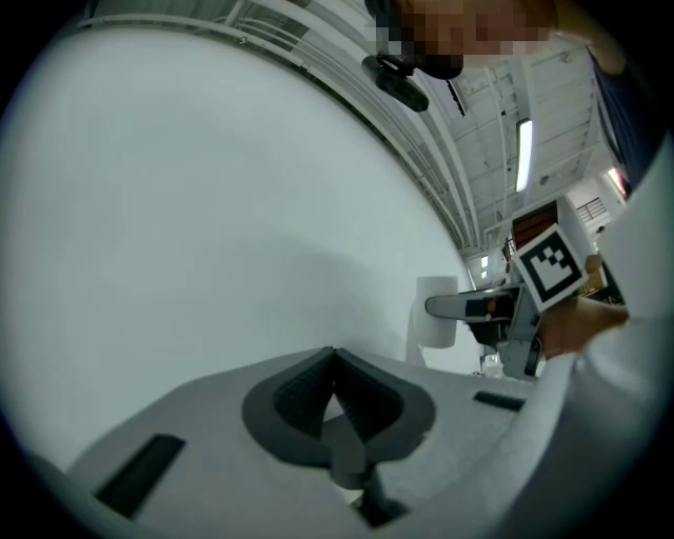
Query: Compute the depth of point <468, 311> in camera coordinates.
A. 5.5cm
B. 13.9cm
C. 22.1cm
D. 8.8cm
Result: B
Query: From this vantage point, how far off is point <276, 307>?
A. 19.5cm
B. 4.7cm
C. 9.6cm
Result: A
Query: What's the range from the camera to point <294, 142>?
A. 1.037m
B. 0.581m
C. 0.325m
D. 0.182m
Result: C
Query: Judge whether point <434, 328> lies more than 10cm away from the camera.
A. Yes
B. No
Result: A
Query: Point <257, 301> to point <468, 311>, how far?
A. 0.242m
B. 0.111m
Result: A
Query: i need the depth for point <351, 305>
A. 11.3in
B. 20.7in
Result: A
